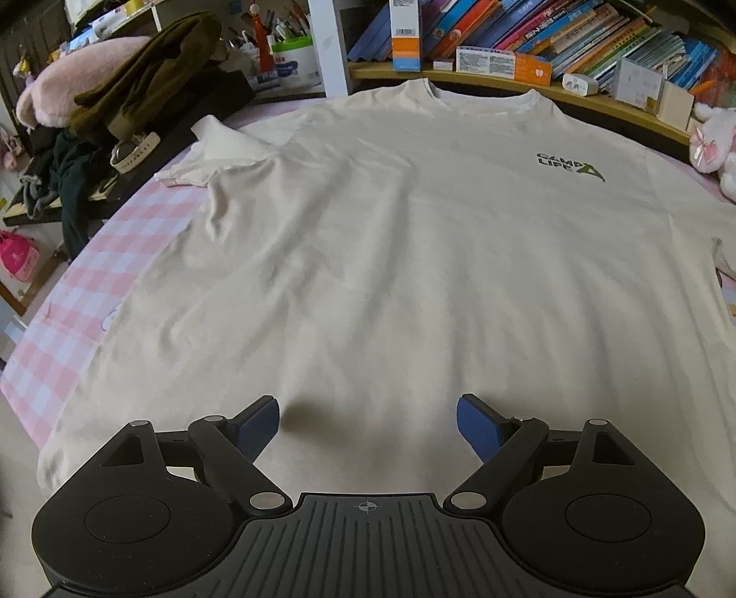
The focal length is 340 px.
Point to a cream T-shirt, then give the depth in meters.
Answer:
(368, 239), 0.236 meters

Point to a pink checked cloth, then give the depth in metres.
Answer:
(92, 285), 0.258 metres

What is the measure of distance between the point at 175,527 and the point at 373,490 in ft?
0.356

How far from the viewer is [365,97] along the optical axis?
0.414m

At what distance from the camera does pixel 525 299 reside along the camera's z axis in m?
0.193

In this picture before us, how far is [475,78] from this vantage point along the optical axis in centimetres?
39.3

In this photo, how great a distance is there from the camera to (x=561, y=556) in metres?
0.041

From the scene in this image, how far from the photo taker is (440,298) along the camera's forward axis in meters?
0.199

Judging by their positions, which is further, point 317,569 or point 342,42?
point 342,42

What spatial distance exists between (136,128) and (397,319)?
0.465 meters

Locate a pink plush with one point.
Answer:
(69,77)

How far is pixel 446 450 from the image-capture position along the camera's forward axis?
149 millimetres

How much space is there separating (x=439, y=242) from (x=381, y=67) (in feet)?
1.325

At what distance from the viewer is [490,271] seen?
0.208 metres

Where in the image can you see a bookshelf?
(552, 41)

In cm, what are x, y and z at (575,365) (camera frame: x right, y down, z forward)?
(11.3, 2.6, 16.4)

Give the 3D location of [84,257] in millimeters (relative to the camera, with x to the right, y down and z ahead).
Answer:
(-329, -70, 292)

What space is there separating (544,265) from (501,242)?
0.112ft

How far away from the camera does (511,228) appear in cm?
23.1

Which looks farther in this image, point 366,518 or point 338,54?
point 338,54

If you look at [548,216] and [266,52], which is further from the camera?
[266,52]
